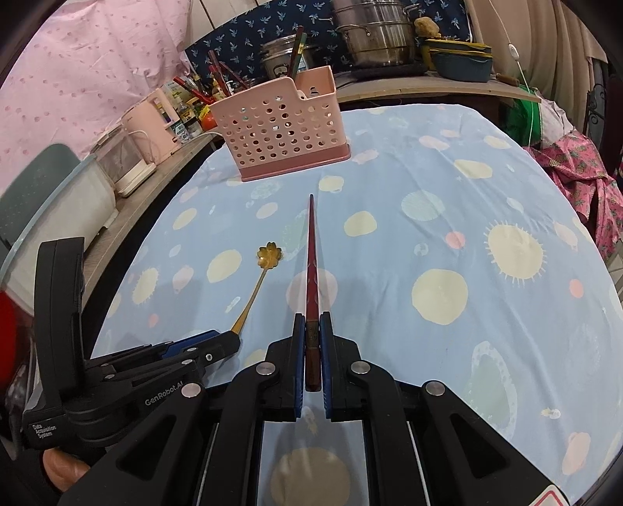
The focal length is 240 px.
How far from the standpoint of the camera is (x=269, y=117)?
0.958 feet

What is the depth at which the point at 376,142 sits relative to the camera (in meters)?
0.34

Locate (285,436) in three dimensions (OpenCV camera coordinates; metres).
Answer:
(-0.018, 0.119, 0.133)

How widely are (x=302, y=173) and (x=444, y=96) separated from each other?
55.5 cm

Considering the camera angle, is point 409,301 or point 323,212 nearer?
point 409,301

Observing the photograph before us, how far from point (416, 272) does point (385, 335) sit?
0.06 meters

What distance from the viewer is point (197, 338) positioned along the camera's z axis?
0.569 ft

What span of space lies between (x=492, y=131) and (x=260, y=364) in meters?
0.49

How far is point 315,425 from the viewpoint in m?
0.13

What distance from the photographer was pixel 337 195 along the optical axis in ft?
0.91

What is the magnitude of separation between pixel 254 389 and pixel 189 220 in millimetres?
362

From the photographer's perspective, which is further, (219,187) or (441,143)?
(219,187)

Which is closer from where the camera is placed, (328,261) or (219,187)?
(328,261)

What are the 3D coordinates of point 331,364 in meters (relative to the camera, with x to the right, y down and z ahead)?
(0.007, 0.037, 0.082)

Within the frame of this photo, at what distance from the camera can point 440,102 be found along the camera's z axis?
20.53 inches

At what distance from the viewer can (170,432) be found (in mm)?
49

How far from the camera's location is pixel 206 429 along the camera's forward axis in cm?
5.8

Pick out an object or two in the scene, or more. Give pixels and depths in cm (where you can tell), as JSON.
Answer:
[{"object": "pink perforated utensil holder", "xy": [280, 129], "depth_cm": 30.5}, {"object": "tablecloth", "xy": [468, 233], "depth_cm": 18.9}, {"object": "dark red chopstick", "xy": [312, 257]}, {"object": "kettle", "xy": [147, 127], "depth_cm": 55.7}]
